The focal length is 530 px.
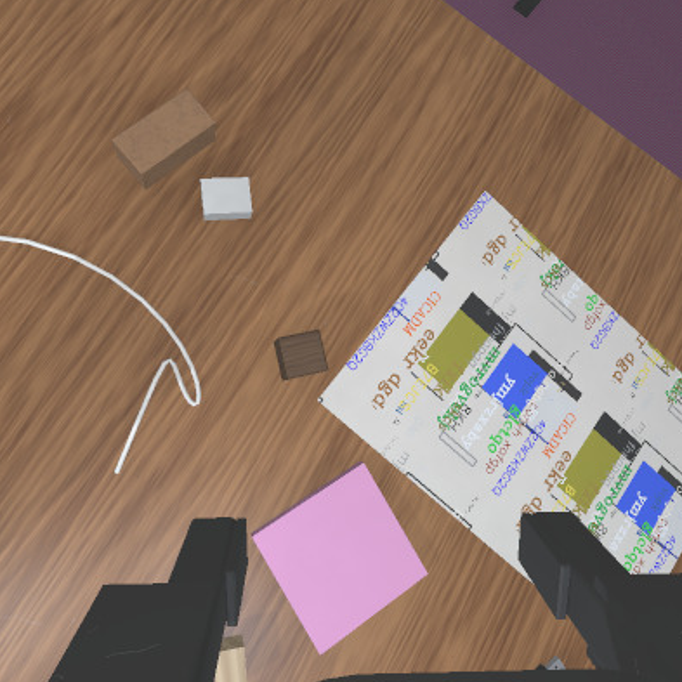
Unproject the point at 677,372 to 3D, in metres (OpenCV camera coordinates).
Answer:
(0.272, 0.025, 0.444)

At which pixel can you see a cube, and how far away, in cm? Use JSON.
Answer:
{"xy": [301, 354], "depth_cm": 33.8}

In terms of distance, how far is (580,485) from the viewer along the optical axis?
410 mm

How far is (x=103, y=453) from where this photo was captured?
12.86 inches

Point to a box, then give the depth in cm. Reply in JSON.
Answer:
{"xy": [165, 137], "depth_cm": 33.2}

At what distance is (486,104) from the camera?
16.82 inches

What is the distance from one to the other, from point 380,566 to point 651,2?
1.991m

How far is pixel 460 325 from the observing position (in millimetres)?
399

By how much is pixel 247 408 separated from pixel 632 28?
1866mm

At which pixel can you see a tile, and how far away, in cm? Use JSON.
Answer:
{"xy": [339, 556], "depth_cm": 34.9}

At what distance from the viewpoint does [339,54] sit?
399 millimetres

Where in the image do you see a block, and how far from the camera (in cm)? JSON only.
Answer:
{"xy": [231, 670], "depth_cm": 31.6}

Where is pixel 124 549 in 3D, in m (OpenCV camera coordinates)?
(-0.134, 0.128, 0.324)

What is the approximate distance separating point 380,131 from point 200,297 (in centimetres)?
18.6

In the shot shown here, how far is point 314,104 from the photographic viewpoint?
38.9 cm

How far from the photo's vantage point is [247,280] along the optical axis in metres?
0.362

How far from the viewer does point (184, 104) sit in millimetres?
337
